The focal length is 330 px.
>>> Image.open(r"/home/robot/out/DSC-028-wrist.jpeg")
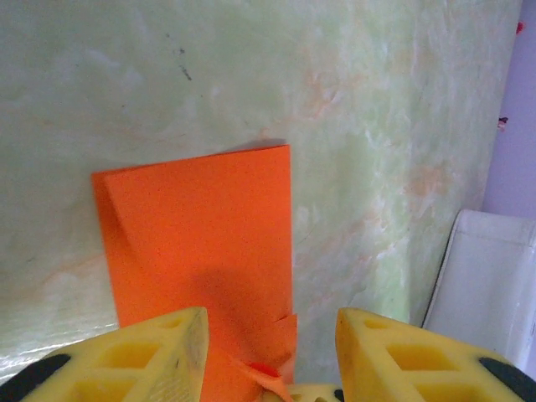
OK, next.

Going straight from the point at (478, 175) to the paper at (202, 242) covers 0.525 m.
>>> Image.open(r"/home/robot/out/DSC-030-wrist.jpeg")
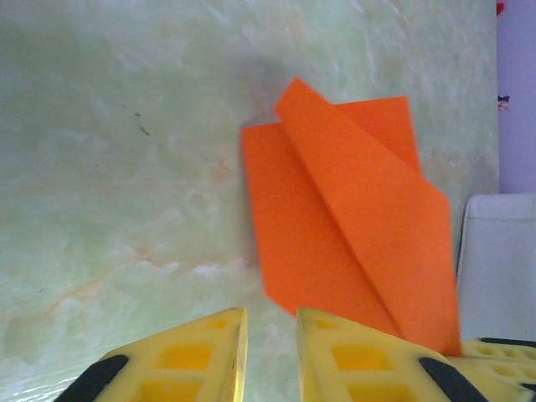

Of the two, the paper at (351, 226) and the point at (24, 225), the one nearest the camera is the point at (24, 225).
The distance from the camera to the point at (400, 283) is 0.174 m.
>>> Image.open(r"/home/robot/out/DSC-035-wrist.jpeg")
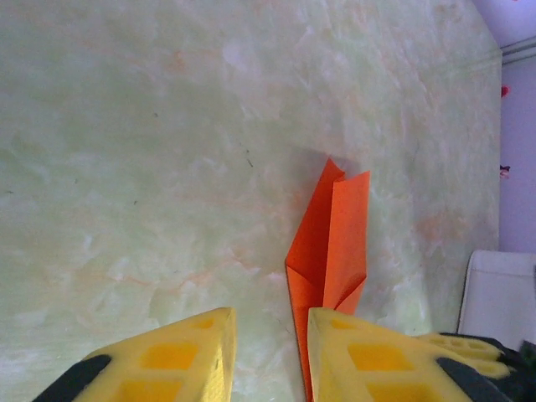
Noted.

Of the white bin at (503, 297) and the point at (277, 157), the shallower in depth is the point at (277, 157).
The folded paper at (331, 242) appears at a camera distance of 0.253 m.
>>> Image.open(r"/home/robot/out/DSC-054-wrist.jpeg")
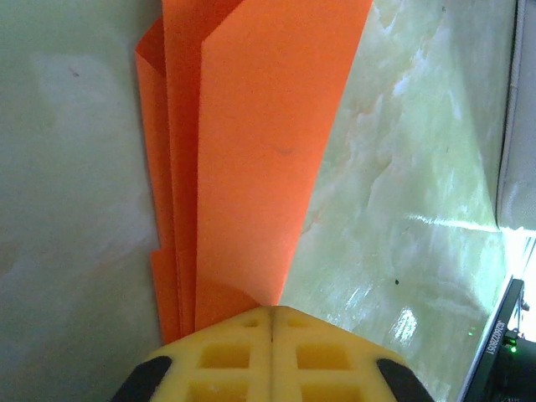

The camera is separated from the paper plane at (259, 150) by 0.083 m.
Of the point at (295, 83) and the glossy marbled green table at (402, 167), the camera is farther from the glossy marbled green table at (402, 167).
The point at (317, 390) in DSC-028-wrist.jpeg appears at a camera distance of 0.184 m.
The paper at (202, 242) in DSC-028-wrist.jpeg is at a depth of 0.144 m.
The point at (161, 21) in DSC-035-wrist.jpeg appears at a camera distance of 0.178 m.
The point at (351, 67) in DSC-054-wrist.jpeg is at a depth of 0.115 m.
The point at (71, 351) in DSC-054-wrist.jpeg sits 0.062 m from the camera.
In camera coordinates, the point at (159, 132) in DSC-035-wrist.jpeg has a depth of 0.176 m.
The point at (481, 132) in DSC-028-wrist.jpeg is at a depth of 0.484 m.
